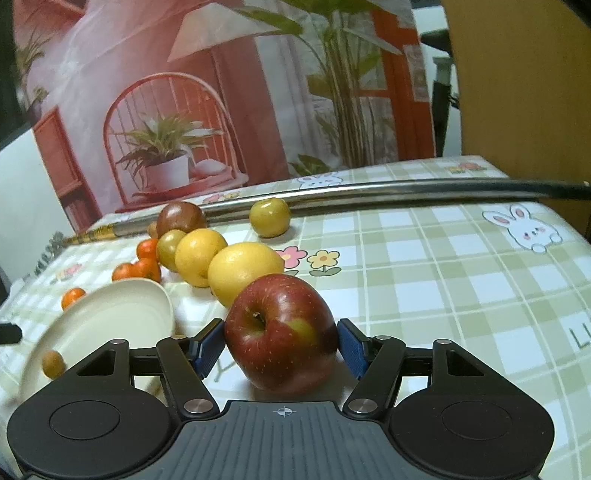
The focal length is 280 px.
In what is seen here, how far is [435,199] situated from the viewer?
30.5 cm

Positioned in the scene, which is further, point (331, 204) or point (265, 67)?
point (265, 67)

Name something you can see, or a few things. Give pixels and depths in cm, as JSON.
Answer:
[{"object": "plate", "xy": [107, 297], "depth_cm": 25.4}, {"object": "red apple", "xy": [279, 326], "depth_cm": 11.1}]

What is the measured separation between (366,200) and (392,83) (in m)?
0.420

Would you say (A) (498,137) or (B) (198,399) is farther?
(A) (498,137)

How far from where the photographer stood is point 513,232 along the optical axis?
0.228 metres

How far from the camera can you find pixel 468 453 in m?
0.034

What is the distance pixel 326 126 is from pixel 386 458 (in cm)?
67.2

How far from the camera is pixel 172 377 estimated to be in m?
0.065

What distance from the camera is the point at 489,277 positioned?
19.1cm

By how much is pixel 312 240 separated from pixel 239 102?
48.1 cm

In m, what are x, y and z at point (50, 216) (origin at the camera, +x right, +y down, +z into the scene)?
(-1.193, -0.144, 0.979)

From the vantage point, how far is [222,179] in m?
0.720

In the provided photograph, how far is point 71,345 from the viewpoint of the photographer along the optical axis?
0.689 feet

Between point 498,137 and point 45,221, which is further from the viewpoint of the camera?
point 45,221

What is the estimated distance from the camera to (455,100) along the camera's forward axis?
2.272ft

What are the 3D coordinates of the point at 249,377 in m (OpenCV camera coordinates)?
(-0.021, 0.063, 0.117)

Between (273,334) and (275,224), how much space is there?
0.202m
